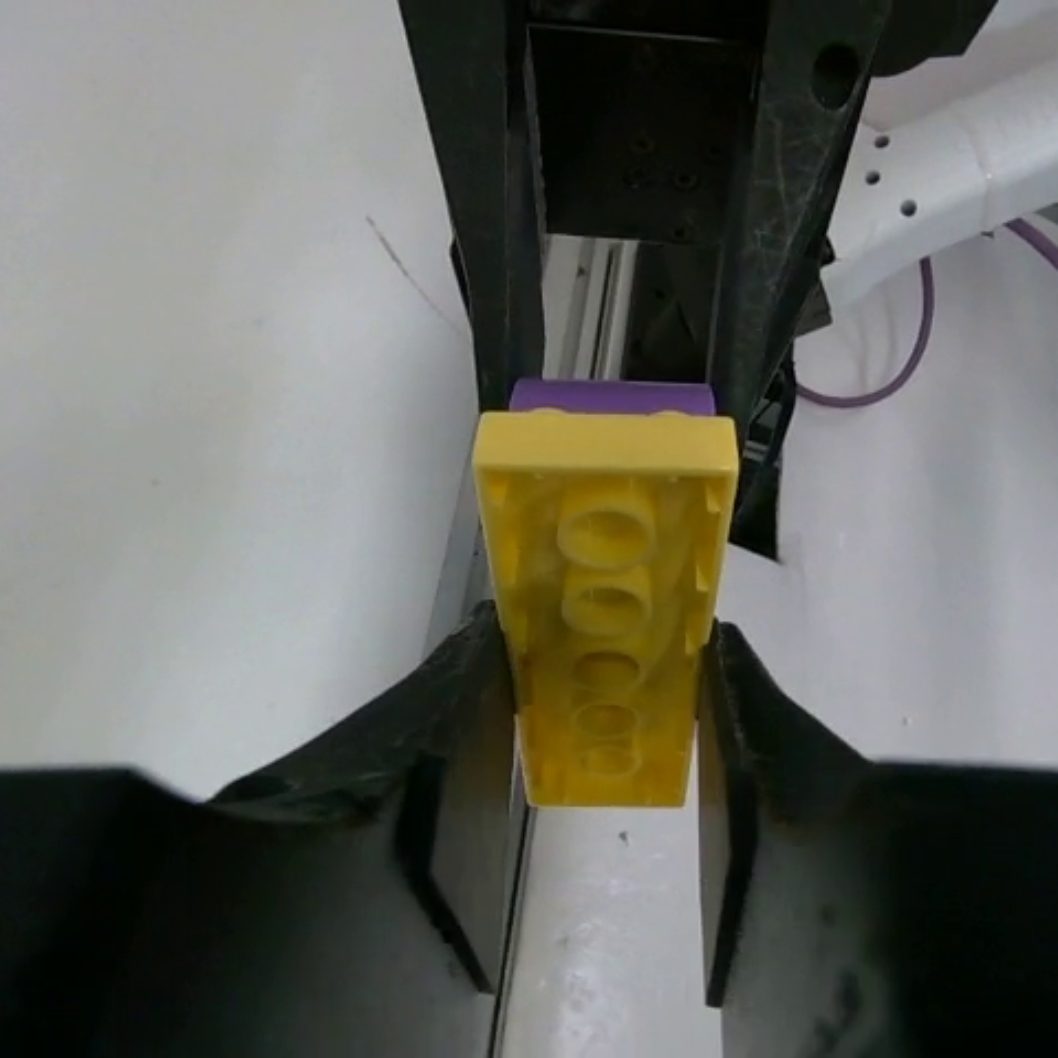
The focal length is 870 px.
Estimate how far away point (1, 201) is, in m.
0.406
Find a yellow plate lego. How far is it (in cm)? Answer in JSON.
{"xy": [605, 508], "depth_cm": 11.1}
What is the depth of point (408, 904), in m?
0.078
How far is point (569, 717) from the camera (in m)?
0.143
